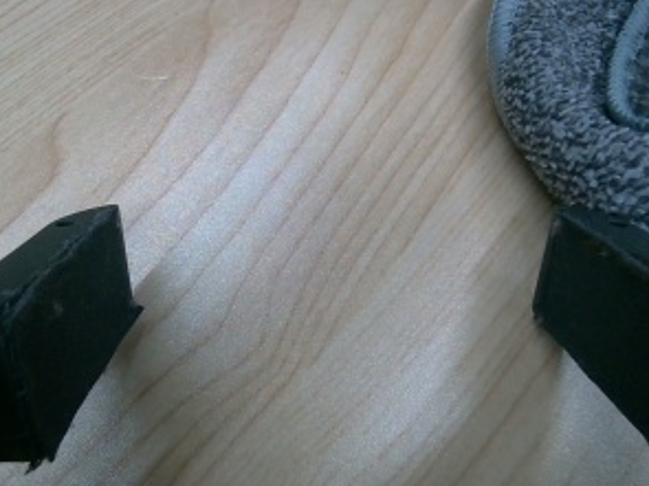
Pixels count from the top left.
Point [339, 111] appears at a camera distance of 12.2 cm.
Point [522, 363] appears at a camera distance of 10.0 cm.
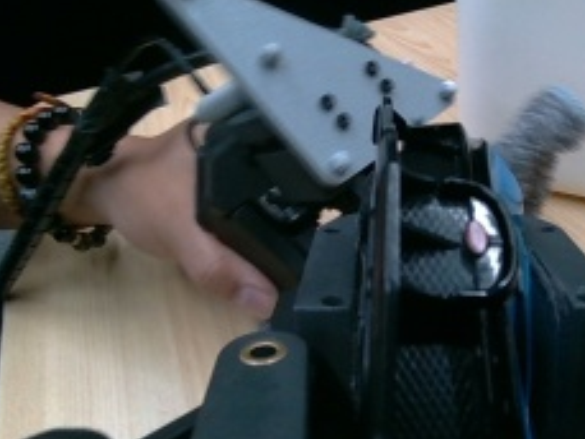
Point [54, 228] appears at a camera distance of 31.2 cm.
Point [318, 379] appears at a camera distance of 7.4 cm.
